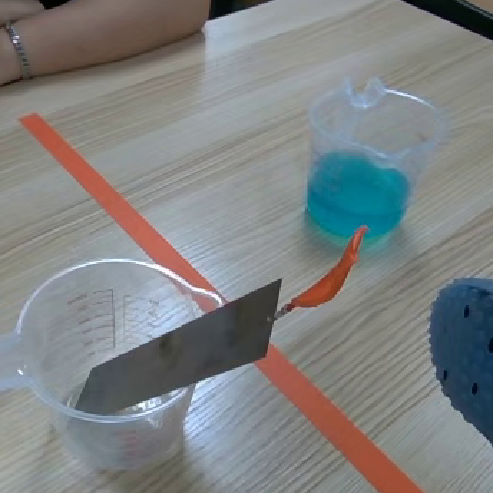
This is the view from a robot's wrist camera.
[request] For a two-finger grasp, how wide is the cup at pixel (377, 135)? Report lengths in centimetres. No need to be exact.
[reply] Something like 8 centimeters.
